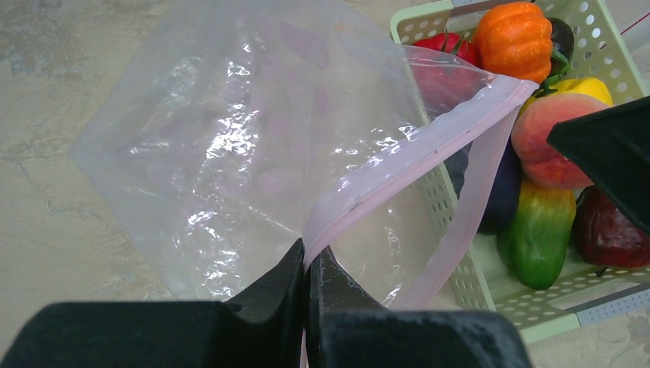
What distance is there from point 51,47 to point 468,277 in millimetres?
480

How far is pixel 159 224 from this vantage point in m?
0.325

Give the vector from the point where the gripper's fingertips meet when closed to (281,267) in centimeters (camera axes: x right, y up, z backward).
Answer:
(-0.7, -0.1, 4.7)

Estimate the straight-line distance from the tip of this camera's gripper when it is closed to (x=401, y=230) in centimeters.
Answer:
20.7

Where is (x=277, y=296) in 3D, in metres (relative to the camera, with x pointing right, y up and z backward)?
(-0.013, -0.027, -0.081)

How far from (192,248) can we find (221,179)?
7.3 cm

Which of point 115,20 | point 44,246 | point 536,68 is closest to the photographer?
point 536,68

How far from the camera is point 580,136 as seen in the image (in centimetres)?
17.2

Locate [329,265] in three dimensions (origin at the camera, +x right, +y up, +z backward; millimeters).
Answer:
(0, -25, -105)

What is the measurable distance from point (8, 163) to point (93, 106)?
0.097 meters

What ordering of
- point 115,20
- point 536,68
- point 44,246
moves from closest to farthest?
point 536,68 < point 44,246 < point 115,20

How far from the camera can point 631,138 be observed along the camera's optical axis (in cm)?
15.0

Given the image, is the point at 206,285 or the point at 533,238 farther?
the point at 206,285

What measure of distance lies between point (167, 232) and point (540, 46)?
37.6cm

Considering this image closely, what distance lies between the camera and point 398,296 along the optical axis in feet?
1.061

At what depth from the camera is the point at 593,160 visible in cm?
16.7

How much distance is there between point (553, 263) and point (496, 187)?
0.288 ft

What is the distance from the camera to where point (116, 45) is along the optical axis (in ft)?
1.172

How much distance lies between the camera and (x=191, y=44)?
1.194 feet

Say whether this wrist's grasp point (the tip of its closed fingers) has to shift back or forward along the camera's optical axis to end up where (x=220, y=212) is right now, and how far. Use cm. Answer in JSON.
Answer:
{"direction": "forward", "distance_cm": 18.0}

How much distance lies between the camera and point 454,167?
290 millimetres

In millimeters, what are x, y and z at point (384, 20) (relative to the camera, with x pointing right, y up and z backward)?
(64, 195, -384)

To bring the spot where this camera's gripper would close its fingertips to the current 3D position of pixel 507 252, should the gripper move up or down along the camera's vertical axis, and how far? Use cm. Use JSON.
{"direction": "down", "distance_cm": 3.8}

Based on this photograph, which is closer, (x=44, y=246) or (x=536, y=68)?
(x=536, y=68)

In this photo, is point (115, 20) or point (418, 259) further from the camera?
point (115, 20)

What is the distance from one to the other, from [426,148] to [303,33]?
1.010ft

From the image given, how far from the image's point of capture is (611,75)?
31.3 cm
